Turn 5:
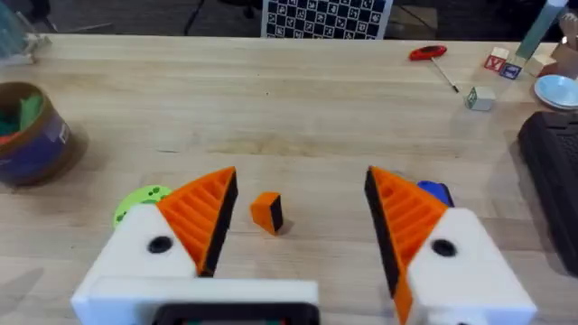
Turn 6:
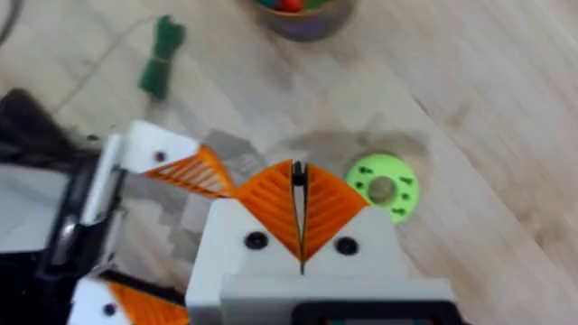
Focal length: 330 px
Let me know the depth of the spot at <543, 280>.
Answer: About 42.8 centimeters.
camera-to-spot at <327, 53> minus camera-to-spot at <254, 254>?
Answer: About 28.6 centimeters.
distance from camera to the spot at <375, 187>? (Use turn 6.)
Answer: About 42.6 centimeters.
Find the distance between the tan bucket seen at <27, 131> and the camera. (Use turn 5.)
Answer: About 44.4 centimeters.
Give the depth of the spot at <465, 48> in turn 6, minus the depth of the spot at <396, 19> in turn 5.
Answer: -168.1 centimeters.
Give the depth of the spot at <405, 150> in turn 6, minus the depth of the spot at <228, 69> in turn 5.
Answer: -23.3 centimeters.
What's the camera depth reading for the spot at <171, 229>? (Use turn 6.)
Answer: About 44.3 centimeters.
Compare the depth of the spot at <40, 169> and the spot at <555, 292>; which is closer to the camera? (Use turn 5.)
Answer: The spot at <555, 292>.
